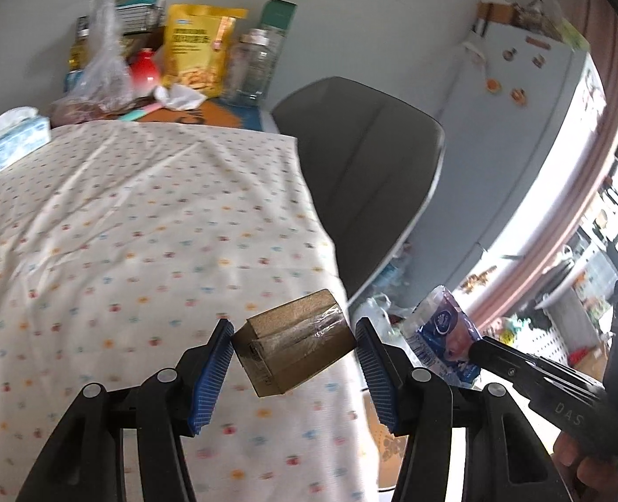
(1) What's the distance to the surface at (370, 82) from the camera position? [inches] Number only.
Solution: 33.8
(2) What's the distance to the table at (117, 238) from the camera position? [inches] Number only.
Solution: 8.5
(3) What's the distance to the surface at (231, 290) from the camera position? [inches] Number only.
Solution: 8.6
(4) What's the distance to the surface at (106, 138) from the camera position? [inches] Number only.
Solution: 13.5
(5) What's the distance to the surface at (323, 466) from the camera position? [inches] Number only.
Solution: 5.4
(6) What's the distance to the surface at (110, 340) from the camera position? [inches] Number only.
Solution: 5.9
